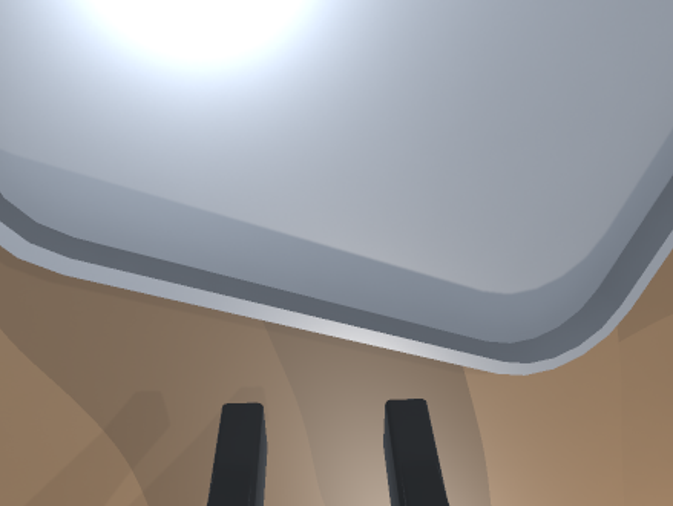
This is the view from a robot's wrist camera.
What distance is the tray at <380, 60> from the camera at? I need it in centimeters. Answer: 14.4 cm
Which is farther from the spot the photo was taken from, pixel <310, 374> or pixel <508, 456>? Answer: Pixel <508, 456>
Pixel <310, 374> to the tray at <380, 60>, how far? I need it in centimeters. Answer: 9.5 cm
